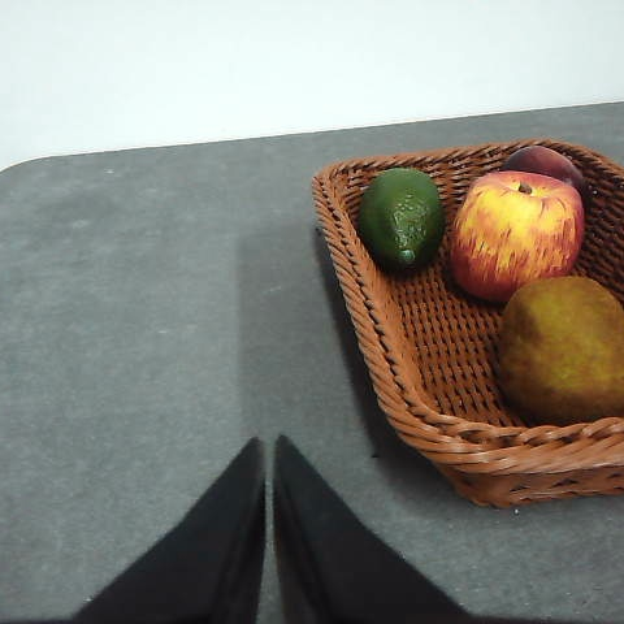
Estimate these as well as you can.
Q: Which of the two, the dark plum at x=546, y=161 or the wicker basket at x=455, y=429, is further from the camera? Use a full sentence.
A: Seen from the camera, of the dark plum at x=546, y=161 and the wicker basket at x=455, y=429 the further one is the dark plum.
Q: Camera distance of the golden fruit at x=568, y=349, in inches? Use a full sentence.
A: From the viewpoint of this photo, the golden fruit at x=568, y=349 is 9.7 in away.
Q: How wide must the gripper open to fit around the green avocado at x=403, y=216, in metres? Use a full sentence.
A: The green avocado at x=403, y=216 has a width of 0.054 m.
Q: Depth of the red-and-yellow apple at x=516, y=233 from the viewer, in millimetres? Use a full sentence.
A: The red-and-yellow apple at x=516, y=233 lies at roughly 309 mm from the camera.
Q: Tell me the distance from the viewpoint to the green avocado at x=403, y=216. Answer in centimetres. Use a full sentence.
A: The range from the camera to the green avocado at x=403, y=216 is 36.0 cm.
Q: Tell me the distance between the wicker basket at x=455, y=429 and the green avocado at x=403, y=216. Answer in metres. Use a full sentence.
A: In the real scene, the wicker basket at x=455, y=429 and the green avocado at x=403, y=216 are separated by 0.188 m, point to point.
